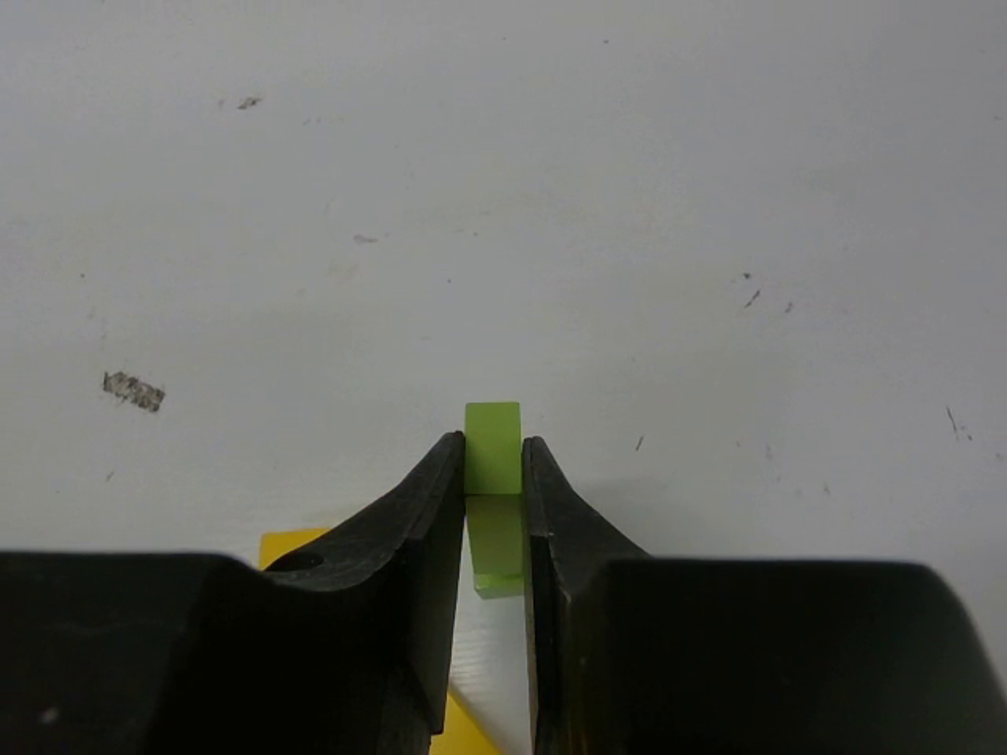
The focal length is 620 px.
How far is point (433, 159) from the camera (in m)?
0.299
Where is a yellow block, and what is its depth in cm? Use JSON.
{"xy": [460, 724], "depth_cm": 18.3}
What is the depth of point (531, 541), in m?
0.086
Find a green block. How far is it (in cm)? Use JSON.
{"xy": [491, 423], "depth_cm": 13.8}
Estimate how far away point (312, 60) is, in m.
0.338
